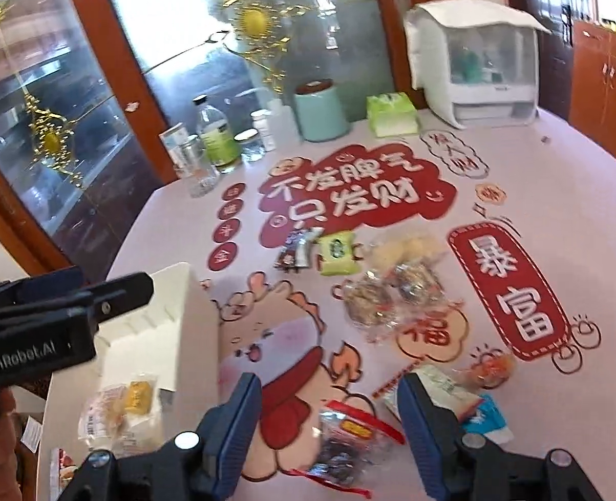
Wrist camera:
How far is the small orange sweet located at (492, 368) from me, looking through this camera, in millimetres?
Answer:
229 millimetres.
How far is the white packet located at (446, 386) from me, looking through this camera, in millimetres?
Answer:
230 millimetres.
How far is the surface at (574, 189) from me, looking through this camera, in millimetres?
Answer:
388 millimetres.
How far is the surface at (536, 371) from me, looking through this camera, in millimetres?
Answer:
227 millimetres.
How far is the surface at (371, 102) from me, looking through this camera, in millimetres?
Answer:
660 millimetres.
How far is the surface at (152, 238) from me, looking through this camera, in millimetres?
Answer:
617 millimetres.
